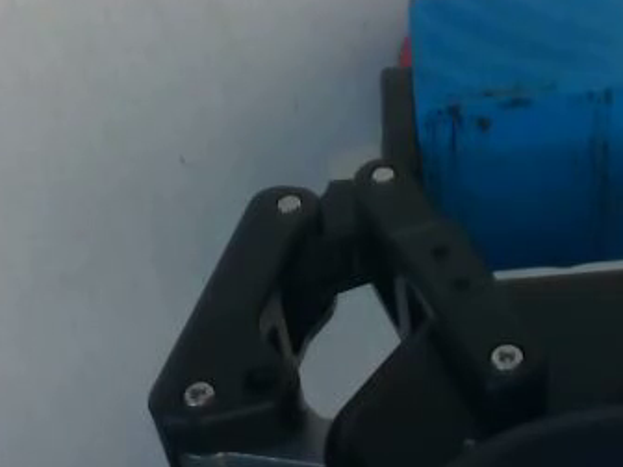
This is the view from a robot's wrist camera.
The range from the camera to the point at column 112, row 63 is 13.1 inches.
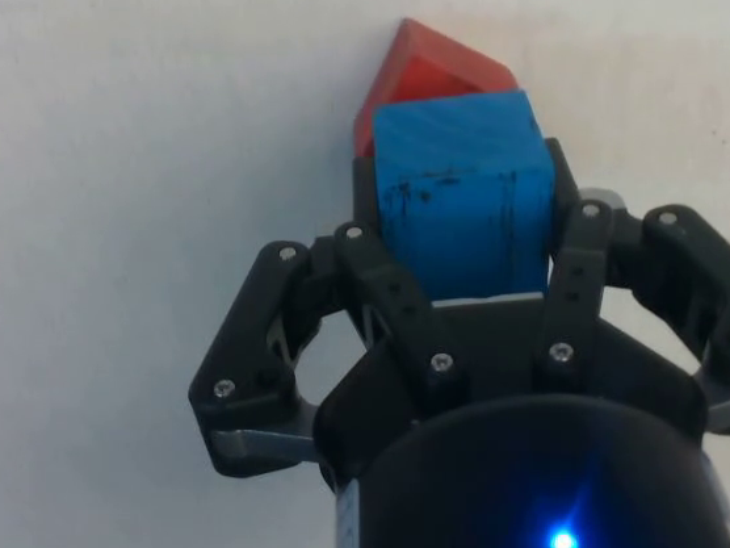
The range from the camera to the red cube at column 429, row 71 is 11.1 inches.
